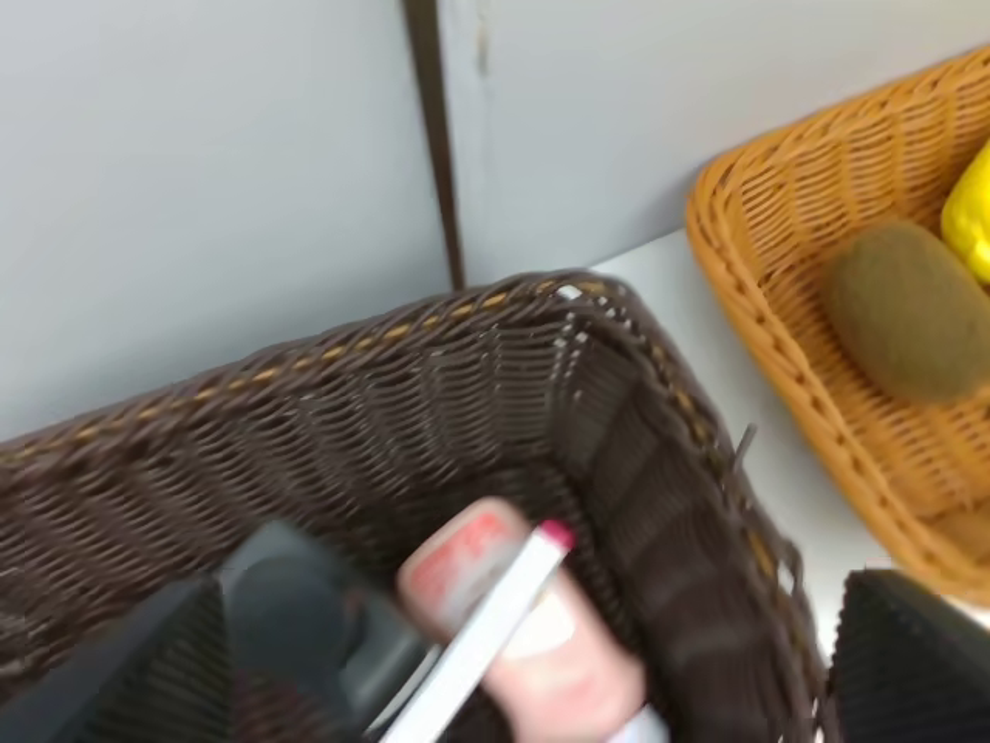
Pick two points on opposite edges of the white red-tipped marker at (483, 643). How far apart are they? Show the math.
Actual span ≈ 1.6 cm
Endpoints: (461, 627), (498, 654)
Span in the image = √((498 − 461)² + (654 − 627)²) = 46 px
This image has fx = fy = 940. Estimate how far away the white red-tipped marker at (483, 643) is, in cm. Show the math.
Distance from the camera = focal length × actual span ÷ span in the image = 940 × 1.6 ÷ 46 = 32.7 cm
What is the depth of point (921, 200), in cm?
42.6
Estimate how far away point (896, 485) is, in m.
0.377
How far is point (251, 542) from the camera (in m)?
0.281
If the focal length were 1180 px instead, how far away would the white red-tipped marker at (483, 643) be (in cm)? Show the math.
Distance from the camera = focal length × actual span ÷ span in the image = 1180 × 1.6 ÷ 46 = 41.0 cm
